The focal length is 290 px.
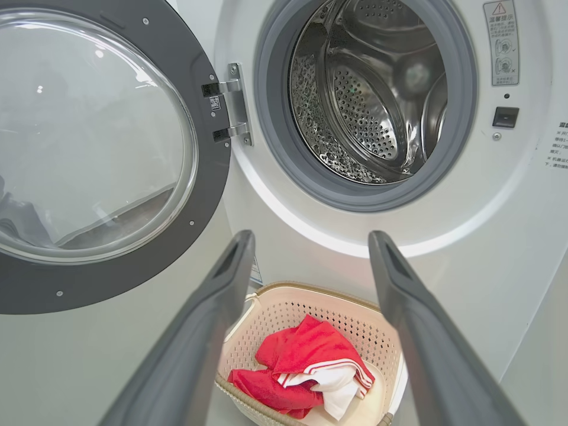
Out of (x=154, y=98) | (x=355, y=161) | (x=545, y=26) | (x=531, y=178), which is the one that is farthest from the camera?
(x=355, y=161)

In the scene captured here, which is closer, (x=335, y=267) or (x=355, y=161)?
(x=335, y=267)

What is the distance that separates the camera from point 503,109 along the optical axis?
0.900 ft

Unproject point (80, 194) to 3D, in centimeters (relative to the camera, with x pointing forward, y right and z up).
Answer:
(35.0, -23.9, 2.2)

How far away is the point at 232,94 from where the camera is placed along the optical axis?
1.527ft

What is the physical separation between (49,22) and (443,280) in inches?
21.32

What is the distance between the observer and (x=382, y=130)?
2.341 feet

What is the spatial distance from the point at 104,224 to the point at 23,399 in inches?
17.82

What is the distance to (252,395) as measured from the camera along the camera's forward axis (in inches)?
15.63

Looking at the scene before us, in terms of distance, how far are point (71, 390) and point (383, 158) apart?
832mm

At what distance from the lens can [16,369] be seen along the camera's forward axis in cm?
59.9

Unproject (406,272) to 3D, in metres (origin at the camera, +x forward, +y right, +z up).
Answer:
(0.081, 0.035, -0.017)

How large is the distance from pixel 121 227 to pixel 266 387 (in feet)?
0.956

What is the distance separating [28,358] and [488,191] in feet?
2.940

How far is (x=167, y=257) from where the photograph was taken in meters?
0.456

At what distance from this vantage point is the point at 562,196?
264mm

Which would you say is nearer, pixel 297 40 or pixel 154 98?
pixel 154 98

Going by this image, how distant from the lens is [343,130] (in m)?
0.757

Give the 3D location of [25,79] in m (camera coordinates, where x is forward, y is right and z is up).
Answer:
(0.283, -0.252, 0.130)

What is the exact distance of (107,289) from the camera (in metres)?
0.410

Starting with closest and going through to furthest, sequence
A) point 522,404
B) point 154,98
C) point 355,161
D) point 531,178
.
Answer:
point 531,178 → point 154,98 → point 522,404 → point 355,161

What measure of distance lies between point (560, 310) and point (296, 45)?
750 mm

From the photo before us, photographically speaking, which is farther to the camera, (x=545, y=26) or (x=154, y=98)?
(x=154, y=98)
